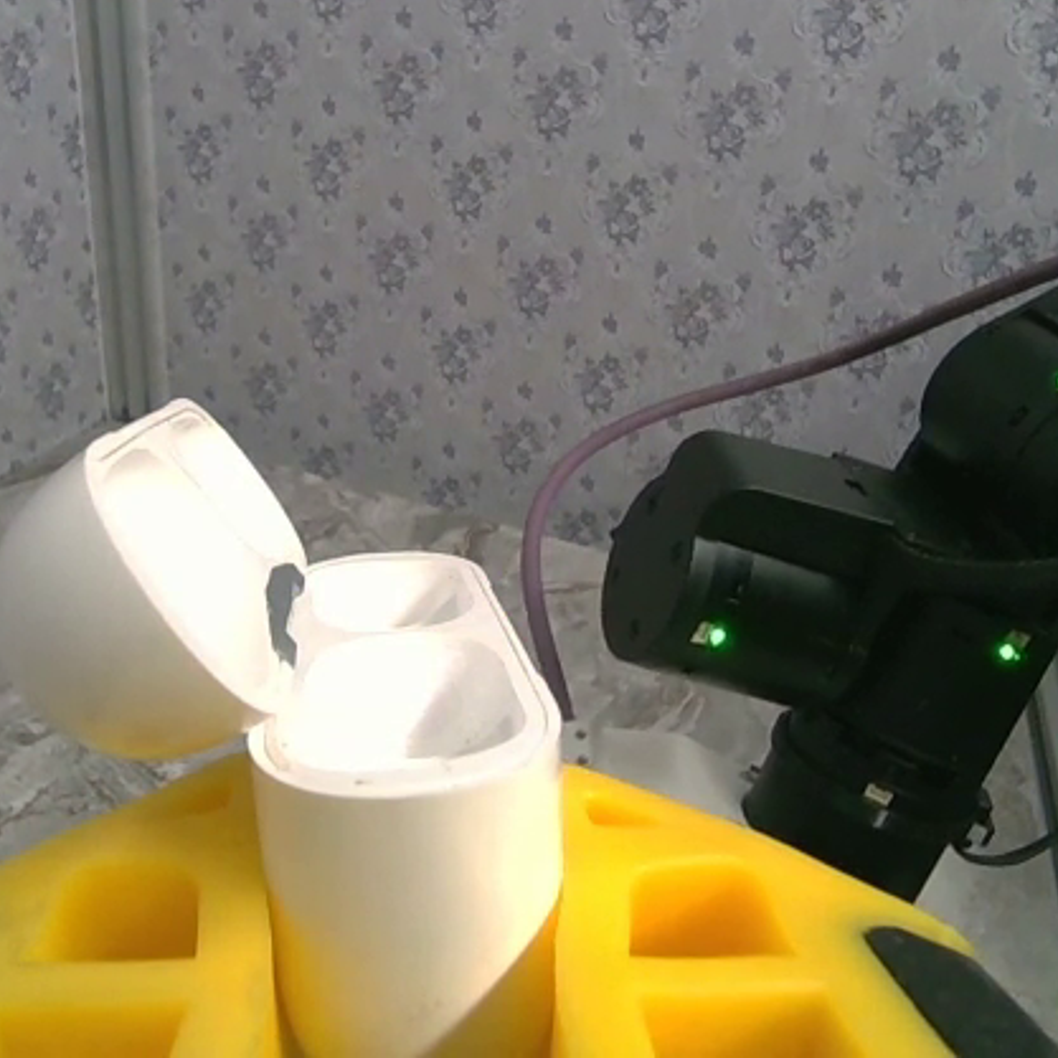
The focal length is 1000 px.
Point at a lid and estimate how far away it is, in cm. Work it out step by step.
Pixel: (150, 569)
Edge pixels: (66, 466), (237, 733)
Size in pixels = √((237 - 66)² + (733 - 466)²) = 317 px
True size ≈ 2.1 cm
Distance from the camera = focal length · true size / size in pixels = 1000 · 2.1 / 317 = 6.6 cm
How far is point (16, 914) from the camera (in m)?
0.063
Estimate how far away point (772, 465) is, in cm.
27.3
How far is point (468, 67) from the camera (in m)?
0.694
